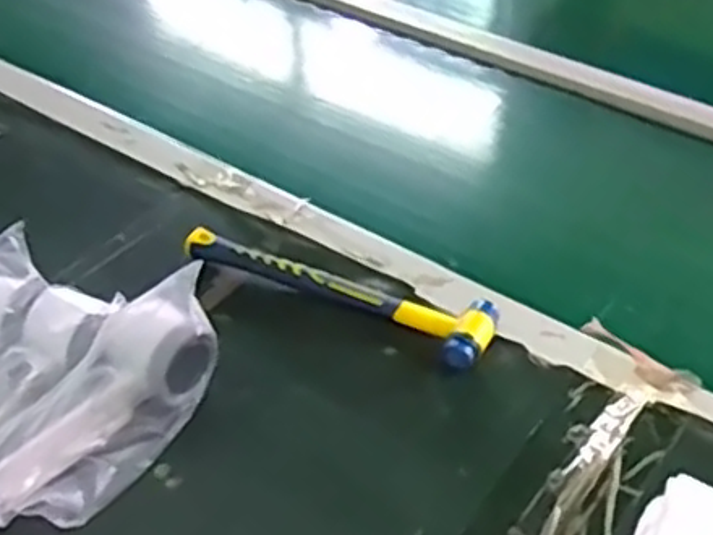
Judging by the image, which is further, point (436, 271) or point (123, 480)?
point (436, 271)

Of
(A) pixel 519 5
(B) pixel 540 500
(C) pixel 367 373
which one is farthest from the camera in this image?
(A) pixel 519 5

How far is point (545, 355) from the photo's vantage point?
672 millimetres

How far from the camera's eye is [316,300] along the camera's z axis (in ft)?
2.319

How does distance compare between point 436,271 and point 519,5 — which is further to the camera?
point 519,5

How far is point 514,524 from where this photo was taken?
1.878ft

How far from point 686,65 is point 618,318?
1.497 m

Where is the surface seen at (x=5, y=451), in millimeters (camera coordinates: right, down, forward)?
(-205, 107, 568)

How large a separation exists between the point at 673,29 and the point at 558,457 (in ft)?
5.208

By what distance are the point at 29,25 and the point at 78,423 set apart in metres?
1.196

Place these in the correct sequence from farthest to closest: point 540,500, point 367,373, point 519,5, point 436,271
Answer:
point 519,5
point 436,271
point 367,373
point 540,500

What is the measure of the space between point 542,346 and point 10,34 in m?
1.258

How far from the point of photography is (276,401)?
26.35 inches

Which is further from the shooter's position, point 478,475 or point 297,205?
point 297,205

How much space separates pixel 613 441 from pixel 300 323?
23.5 cm

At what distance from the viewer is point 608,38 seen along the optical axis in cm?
200.0

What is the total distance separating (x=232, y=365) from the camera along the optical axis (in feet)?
2.276

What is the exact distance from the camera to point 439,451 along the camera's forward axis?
0.617 m

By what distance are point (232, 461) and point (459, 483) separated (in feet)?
0.511

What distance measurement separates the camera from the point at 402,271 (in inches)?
29.51

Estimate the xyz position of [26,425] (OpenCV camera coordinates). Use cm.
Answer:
(-19.5, 9.4, 57.7)

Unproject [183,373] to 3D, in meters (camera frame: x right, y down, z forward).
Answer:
(-0.113, 0.070, 0.635)

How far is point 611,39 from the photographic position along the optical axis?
200.1 cm
